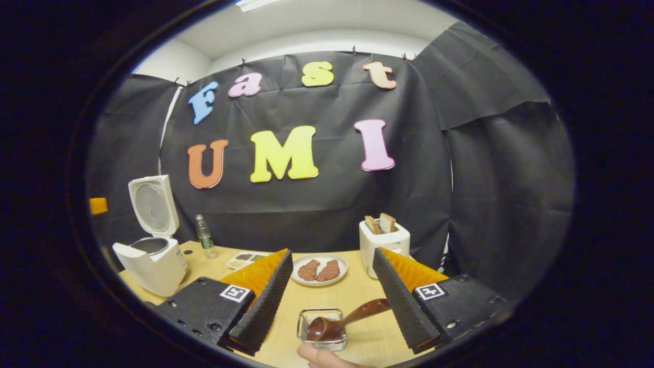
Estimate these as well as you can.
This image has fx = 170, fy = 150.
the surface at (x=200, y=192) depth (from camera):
72.1 centimeters
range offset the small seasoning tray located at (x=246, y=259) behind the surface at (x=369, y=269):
10.9 centimeters
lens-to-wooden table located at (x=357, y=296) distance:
34.3 centimeters
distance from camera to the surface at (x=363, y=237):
52.3 centimeters
